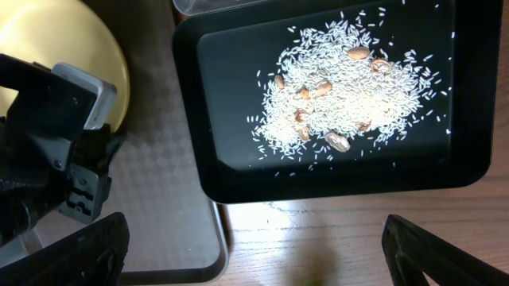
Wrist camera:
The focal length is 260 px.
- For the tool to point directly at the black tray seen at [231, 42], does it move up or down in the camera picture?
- Up
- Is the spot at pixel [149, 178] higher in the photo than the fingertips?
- Yes
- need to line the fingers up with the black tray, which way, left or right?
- Left
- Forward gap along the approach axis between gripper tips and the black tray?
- Approx. 21.4 centimeters
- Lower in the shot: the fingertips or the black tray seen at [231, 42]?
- The fingertips
